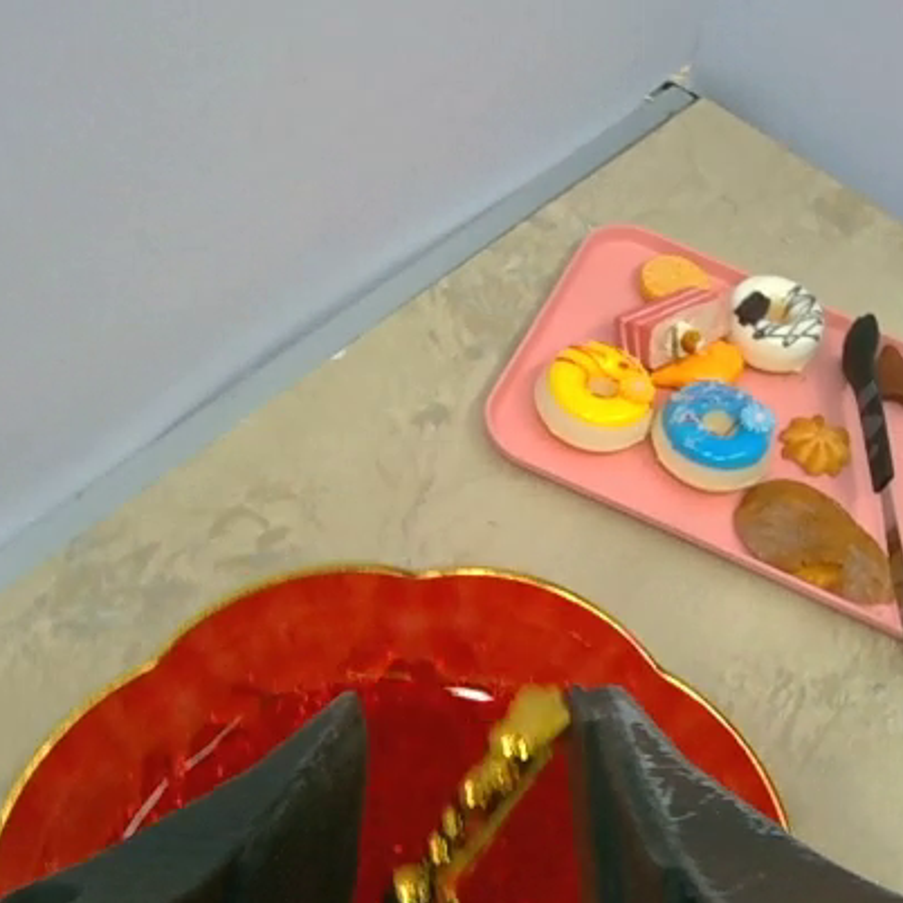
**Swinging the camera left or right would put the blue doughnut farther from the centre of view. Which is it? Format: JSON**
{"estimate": "left"}

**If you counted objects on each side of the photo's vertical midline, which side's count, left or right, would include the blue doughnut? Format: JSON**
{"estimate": "right"}

